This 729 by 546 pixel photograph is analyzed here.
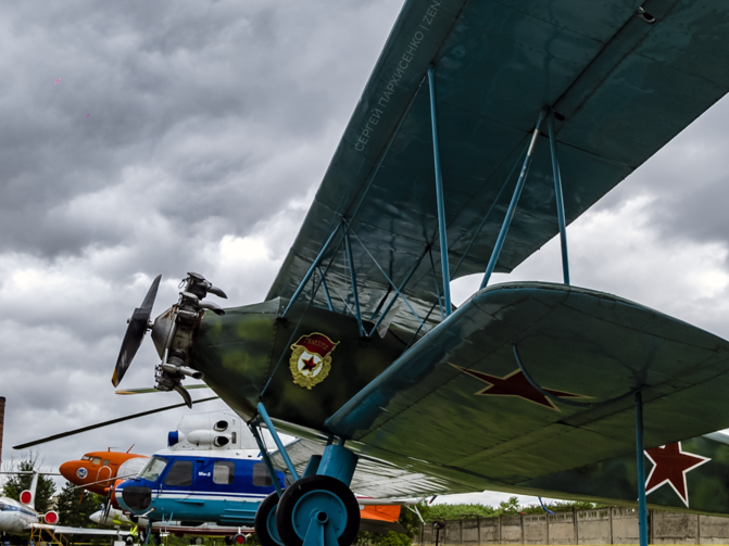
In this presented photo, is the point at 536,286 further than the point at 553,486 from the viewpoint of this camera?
No

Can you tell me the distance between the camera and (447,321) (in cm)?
404

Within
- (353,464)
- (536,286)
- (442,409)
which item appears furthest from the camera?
(353,464)

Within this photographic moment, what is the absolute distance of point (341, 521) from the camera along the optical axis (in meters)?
6.25

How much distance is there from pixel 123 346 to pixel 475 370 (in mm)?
4061

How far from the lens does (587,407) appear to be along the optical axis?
15.0 ft

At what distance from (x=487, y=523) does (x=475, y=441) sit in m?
29.9

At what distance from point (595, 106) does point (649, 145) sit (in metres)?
0.67

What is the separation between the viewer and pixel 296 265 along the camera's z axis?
8225 millimetres

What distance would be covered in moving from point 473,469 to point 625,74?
359 cm

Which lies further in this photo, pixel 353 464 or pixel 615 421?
pixel 353 464

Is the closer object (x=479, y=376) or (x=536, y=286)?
(x=536, y=286)

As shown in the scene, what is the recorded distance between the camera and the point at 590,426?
4.93m

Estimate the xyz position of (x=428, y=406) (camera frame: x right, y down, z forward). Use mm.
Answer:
(444, 917, 5273)

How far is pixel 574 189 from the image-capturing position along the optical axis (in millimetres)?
6787

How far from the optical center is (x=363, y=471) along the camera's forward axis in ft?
31.6

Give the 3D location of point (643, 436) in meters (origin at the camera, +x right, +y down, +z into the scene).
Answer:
(1.79, 1.05, 4.78)

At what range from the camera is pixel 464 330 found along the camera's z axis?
13.1ft

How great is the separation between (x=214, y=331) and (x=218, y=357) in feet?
0.79

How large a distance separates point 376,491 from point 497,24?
7.59m

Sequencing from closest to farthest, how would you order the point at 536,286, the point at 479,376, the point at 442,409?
the point at 536,286
the point at 479,376
the point at 442,409

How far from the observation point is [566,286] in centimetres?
333

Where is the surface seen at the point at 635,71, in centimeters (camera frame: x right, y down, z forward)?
(190, -142, 531)
